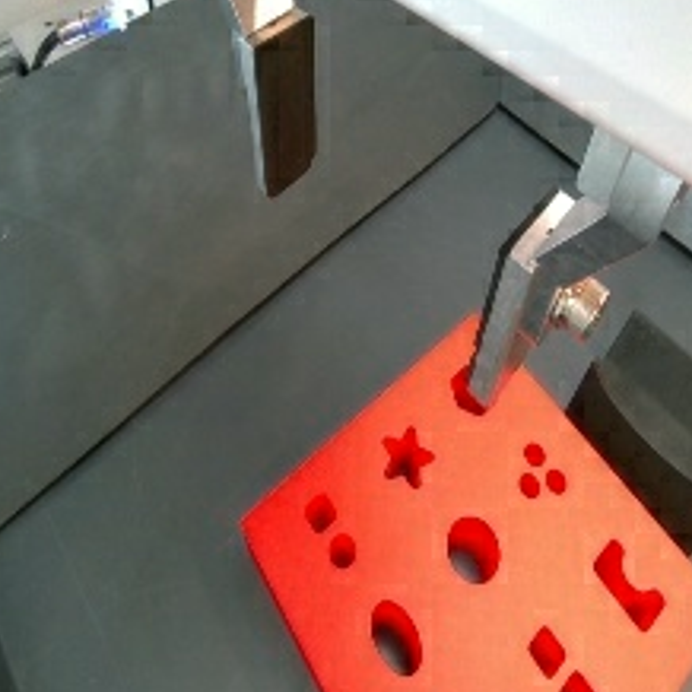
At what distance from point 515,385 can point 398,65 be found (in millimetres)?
298

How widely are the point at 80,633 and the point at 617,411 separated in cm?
41.0

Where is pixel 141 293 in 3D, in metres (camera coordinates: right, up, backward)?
(-0.173, 0.033, -0.419)

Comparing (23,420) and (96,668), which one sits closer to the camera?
(96,668)

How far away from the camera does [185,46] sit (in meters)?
0.42

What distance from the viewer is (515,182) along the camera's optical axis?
56.3 cm

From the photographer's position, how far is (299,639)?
0.995ft

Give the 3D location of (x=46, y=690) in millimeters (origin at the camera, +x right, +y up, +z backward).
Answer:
(-204, -176, -332)

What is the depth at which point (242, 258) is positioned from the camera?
462 mm

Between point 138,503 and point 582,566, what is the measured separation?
1.078 ft

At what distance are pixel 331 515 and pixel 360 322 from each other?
0.16m

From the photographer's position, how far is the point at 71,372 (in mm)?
396

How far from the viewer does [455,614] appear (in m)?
0.31

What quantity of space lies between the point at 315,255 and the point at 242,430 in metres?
0.16

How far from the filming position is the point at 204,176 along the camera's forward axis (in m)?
0.44

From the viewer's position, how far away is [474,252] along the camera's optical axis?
0.52 metres

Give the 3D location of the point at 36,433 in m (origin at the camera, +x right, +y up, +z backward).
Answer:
(-0.243, -0.051, -0.386)

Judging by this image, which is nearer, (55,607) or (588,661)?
(588,661)

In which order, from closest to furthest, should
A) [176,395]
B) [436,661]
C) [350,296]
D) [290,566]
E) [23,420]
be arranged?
[436,661], [290,566], [23,420], [176,395], [350,296]

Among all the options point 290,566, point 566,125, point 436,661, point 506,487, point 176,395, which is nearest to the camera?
point 436,661

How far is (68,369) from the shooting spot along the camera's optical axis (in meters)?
0.39

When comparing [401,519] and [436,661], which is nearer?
[436,661]

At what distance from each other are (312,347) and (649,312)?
329 millimetres
